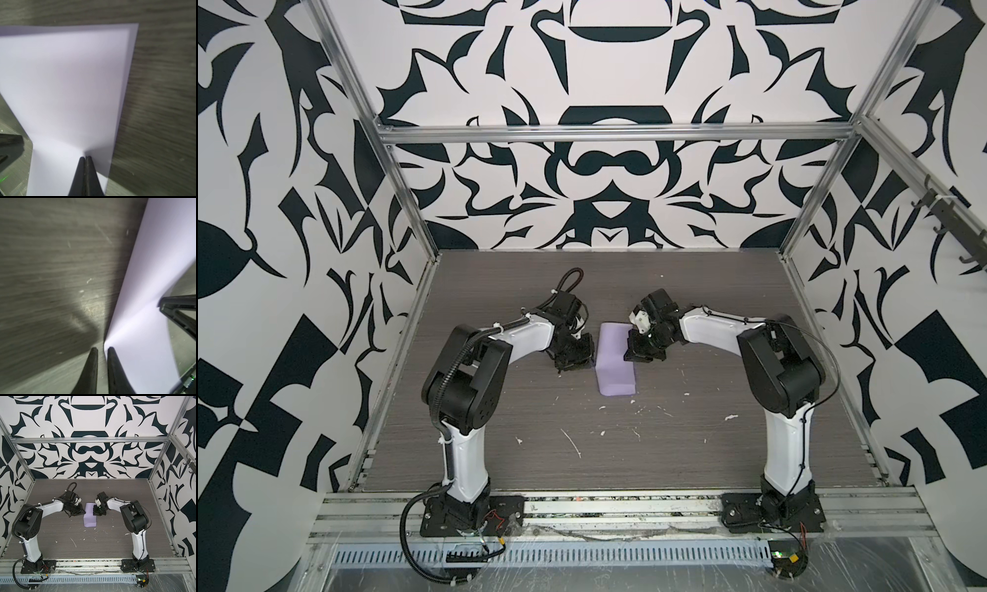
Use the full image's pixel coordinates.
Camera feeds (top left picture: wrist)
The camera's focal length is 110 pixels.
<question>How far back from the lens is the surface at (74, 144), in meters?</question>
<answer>0.095 m</answer>
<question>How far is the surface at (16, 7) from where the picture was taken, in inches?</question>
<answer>3.2 in</answer>
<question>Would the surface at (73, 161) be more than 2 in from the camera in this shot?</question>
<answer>Yes</answer>
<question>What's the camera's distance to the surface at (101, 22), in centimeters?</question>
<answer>5.8 cm</answer>
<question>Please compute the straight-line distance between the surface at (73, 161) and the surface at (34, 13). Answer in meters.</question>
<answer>0.117 m</answer>
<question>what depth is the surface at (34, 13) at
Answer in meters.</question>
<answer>0.073 m</answer>
